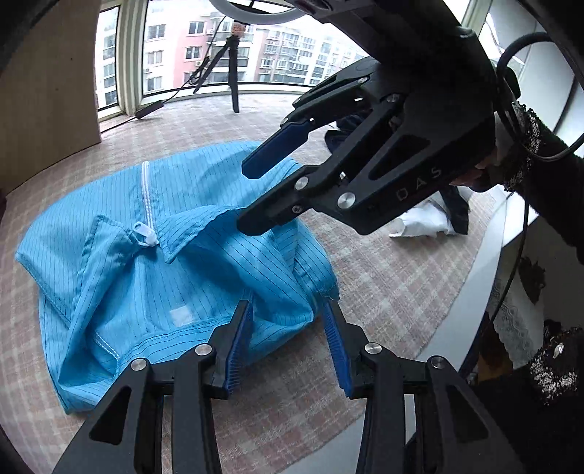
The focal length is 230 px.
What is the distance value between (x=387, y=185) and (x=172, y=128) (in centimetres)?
45.3

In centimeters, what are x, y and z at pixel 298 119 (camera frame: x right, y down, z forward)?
(0.7, -9.0, 14.3)

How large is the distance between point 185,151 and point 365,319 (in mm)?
359

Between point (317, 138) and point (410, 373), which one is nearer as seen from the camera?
point (410, 373)

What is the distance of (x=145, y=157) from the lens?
29.2cm

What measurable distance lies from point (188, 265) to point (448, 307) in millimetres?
322

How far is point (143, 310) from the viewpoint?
0.126 m

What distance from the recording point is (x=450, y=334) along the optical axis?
0.222 meters

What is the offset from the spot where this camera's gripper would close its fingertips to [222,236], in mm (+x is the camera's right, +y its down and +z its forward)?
(-46, -41, 22)

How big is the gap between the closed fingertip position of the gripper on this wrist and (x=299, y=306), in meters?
0.023

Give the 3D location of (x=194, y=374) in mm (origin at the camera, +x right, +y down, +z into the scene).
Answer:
(-31, 43, 61)

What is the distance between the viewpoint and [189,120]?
389 millimetres

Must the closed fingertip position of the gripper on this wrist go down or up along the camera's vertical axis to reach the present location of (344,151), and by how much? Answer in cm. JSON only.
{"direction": "up", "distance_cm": 7.4}

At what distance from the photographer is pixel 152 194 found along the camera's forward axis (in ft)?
0.612

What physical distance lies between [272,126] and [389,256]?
0.356 meters

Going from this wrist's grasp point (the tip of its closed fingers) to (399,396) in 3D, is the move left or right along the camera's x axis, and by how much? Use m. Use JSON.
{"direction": "right", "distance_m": 0.034}

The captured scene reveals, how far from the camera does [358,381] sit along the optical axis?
6.4 centimetres

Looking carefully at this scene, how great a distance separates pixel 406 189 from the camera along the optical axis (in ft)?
0.219

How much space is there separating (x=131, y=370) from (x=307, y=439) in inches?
6.30

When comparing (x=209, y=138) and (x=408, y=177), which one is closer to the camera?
(x=408, y=177)

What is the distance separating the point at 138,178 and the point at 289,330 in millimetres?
213

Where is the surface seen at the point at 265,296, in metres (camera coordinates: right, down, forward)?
(-0.016, 0.035, 0.152)

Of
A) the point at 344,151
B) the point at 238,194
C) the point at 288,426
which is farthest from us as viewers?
the point at 238,194

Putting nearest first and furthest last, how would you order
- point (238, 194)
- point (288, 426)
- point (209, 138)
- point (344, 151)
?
1. point (344, 151)
2. point (288, 426)
3. point (238, 194)
4. point (209, 138)

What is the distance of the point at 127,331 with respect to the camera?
0.114 metres

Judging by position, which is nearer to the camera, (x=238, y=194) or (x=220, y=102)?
(x=238, y=194)

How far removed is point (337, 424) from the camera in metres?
0.149
